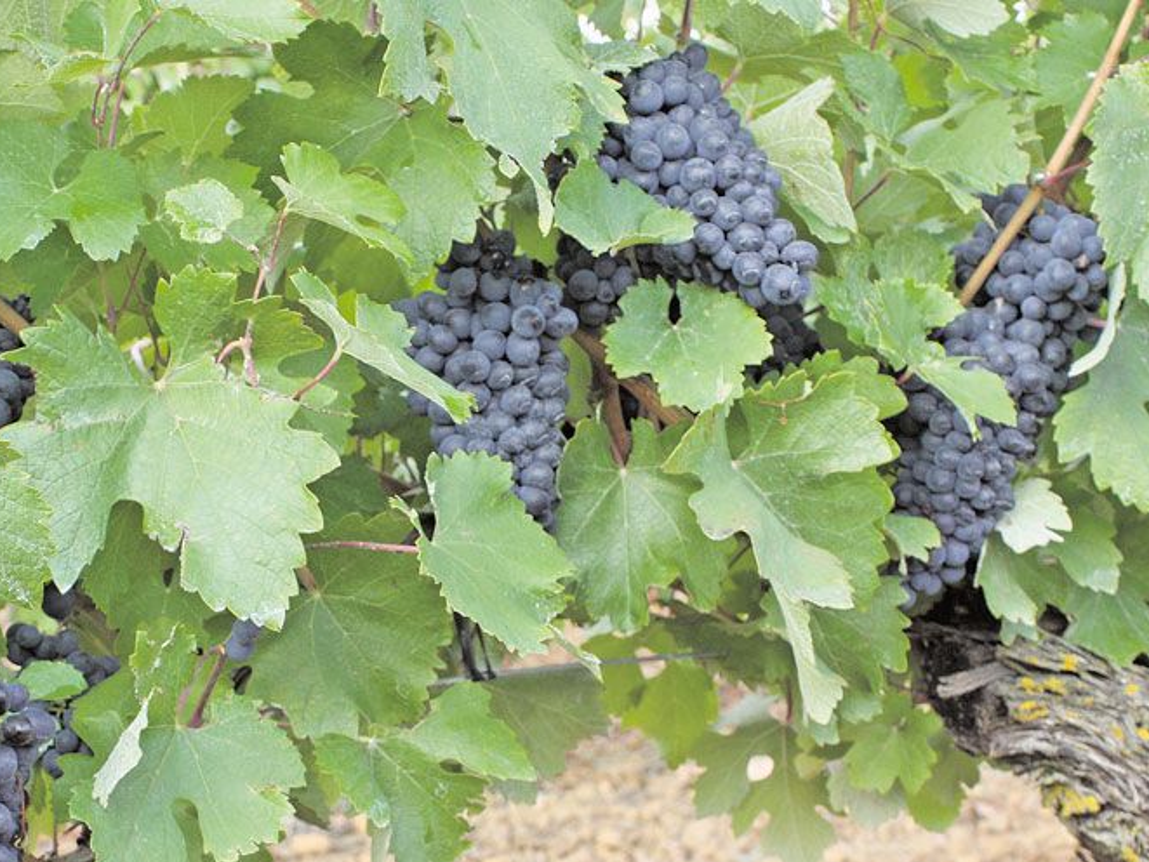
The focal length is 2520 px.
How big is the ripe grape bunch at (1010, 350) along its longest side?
164 mm
